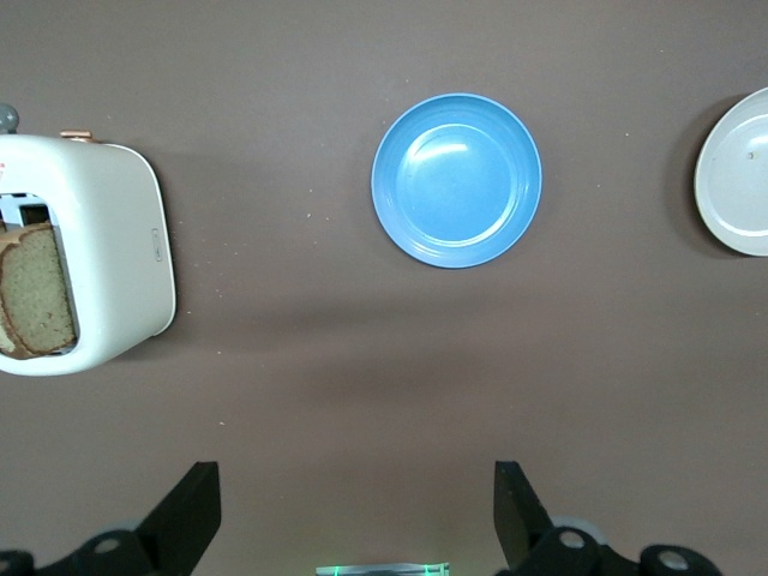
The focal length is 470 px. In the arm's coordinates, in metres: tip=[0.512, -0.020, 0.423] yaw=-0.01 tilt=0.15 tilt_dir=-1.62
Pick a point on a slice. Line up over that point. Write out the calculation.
Slice: pixel (36, 315)
Spot straight below the gripper: (381, 260)
Offset right in the picture: about -0.287 m
Offset up in the picture: about -0.004 m
Picture right, in the arm's axes = (cos(yaw), sin(yaw)) = (cos(-0.01), sin(-0.01)) = (1.000, -0.010)
Picture up, in the arm's axes = (-sin(yaw), cos(yaw)) = (0.010, 1.000)
Move = offset right * picture right + offset up * picture up = -0.287 * (1.000, -0.010) + (-0.004) * (0.010, 1.000) = (-0.287, -0.001) m
Target = tip + move = (0.512, -0.020) + (-0.287, -0.001) = (0.225, -0.021) m
Length of the move = sqrt((-0.287)^2 + (-0.001)^2) = 0.287 m
Lined up before the move (within 0.02 m)? 0.287 >= 0.02, so no
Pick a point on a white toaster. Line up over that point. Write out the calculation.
White toaster: pixel (97, 189)
Spot straight below the gripper: (381, 260)
Offset right in the picture: about -0.263 m
Offset up in the picture: about 0.097 m
Picture right, in the arm's axes = (cos(yaw), sin(yaw)) = (cos(-0.01), sin(-0.01)) = (1.000, -0.010)
Picture up, in the arm's axes = (-sin(yaw), cos(yaw)) = (0.010, 1.000)
Move = offset right * picture right + offset up * picture up = -0.263 * (1.000, -0.010) + 0.097 * (0.010, 1.000) = (-0.262, 0.100) m
Target = tip + move = (0.512, -0.020) + (-0.262, 0.100) = (0.250, 0.080) m
Length of the move = sqrt((-0.262)^2 + 0.100^2) = 0.280 m
Lined up before the move (within 0.02 m)? 0.280 >= 0.02, so no
